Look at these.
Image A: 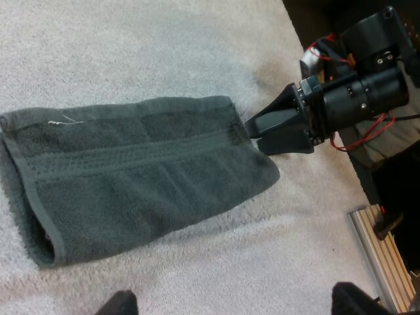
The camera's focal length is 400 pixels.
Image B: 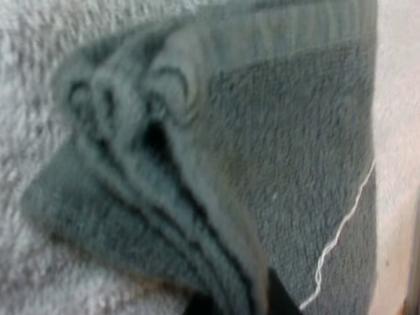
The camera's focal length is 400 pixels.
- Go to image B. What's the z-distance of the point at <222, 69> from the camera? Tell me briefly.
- Approximately 11.5cm.
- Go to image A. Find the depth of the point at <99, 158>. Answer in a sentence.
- The point at <99, 158> sits about 37.4cm away.
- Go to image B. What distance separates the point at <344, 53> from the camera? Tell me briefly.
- 15.1cm.
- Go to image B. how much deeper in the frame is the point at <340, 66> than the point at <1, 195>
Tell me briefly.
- Approximately 6.9cm.
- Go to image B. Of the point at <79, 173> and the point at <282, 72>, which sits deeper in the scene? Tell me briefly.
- The point at <282, 72>.
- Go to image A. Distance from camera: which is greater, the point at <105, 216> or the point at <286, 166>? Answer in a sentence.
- The point at <286, 166> is the farther one.
